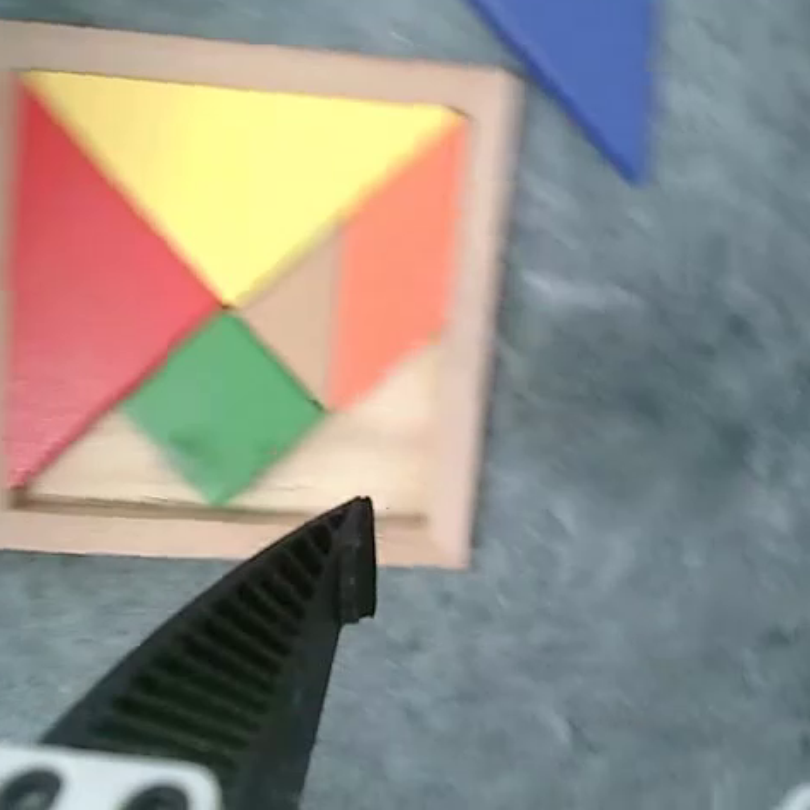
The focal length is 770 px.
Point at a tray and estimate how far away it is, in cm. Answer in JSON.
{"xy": [470, 332], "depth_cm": 19.2}
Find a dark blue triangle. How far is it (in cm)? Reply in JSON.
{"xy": [585, 48], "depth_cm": 18.7}
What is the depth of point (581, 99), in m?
0.188
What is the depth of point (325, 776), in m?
0.217
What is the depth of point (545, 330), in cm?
20.1
